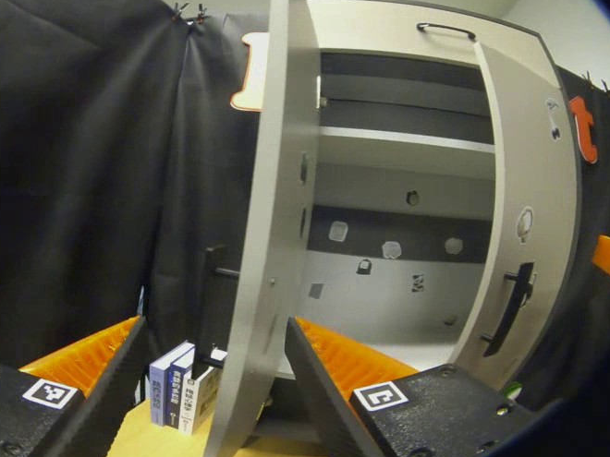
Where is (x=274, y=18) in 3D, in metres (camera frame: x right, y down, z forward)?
(-0.010, -0.174, 0.167)

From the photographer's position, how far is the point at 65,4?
0.27m

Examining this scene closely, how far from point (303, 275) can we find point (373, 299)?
7.18 inches

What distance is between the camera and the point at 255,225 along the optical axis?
6.85 inches

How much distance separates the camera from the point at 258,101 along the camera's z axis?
753mm

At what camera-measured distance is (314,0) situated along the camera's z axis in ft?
1.33

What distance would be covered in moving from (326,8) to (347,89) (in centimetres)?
21.4

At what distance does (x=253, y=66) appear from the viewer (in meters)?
0.75

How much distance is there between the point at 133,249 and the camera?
0.69 meters

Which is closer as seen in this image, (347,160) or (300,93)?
(300,93)

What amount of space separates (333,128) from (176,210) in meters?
0.56

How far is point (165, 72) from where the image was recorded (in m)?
0.70

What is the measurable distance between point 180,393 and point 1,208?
0.57 m

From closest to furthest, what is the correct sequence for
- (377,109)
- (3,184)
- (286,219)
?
(286,219), (3,184), (377,109)

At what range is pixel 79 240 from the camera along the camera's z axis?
19.15 inches

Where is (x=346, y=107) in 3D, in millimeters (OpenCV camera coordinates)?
(116, -325, 664)

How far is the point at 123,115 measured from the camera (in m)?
0.56

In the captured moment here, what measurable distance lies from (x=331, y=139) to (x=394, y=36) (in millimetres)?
245

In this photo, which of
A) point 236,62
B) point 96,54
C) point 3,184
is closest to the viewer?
point 3,184

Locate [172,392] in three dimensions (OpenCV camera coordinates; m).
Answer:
(-0.257, 0.437, 0.525)

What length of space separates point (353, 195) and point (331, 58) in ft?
1.13

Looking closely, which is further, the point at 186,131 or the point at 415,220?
the point at 186,131

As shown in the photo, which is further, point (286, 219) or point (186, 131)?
point (186, 131)
